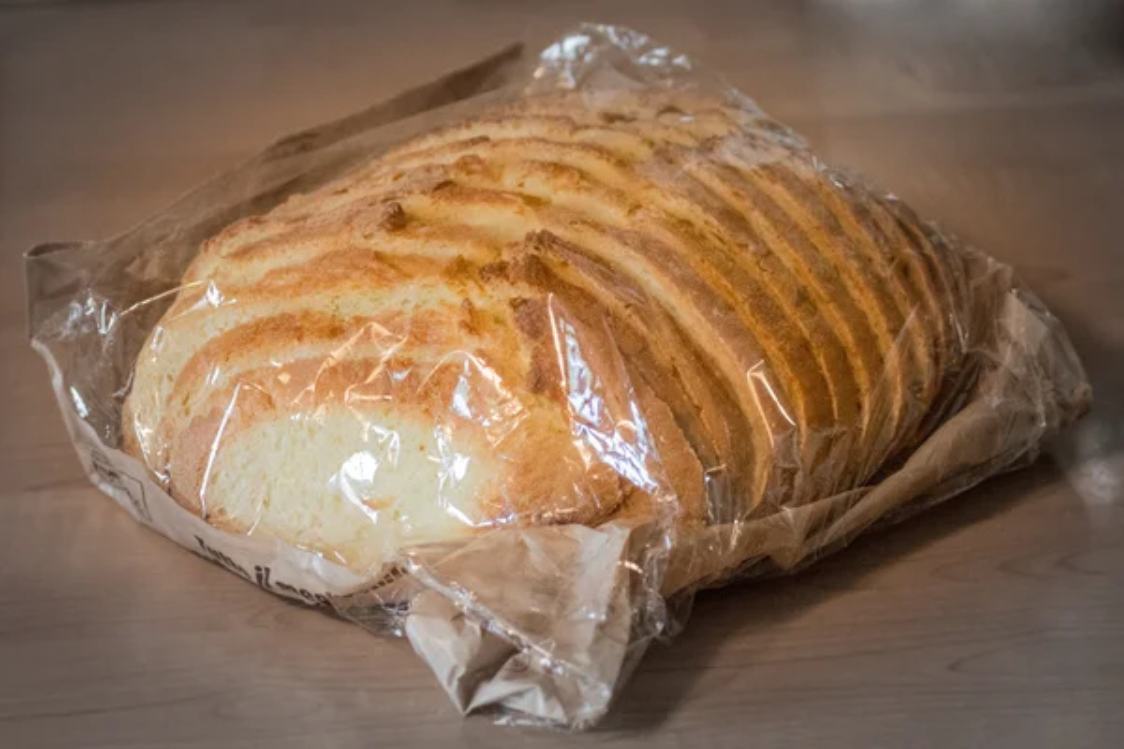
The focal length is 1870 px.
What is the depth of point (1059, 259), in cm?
77.1
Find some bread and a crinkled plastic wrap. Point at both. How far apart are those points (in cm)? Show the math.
Bread: pixel (546, 334), depth ≈ 57.1 cm
Crinkled plastic wrap: pixel (476, 439), depth ≈ 56.2 cm
Gap across the image ≈ 3.8 cm
Depth gap = 57.1 − 56.2 = 0.9 cm
Distance = √(gap across the image² + depth gap²) = √(3.8² + 0.9²) = 3.9 cm
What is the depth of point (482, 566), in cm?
55.0
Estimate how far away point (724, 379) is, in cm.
58.2
